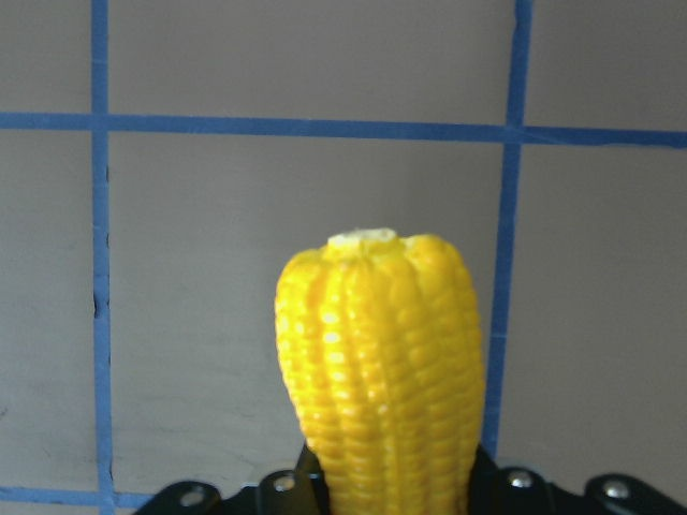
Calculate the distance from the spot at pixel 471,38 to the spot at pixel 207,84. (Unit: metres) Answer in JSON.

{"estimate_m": 0.152}

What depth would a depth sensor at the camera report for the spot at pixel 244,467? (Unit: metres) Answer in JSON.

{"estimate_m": 0.313}

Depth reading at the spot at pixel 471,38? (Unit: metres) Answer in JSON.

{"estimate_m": 0.276}

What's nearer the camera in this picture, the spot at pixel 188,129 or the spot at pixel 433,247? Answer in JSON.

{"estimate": "spot at pixel 433,247"}

